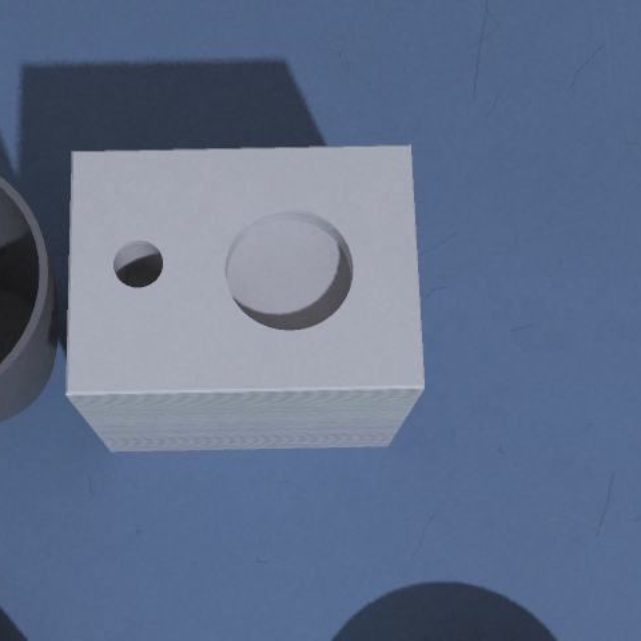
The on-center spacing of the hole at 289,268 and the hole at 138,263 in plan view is 2.8 cm.
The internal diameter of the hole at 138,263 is 0.9 cm.
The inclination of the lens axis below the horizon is 75°.
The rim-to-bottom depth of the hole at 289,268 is 0.6 cm.
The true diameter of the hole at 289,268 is 2.4 cm.
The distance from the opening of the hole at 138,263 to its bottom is 1.7 cm.
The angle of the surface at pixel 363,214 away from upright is 90°.
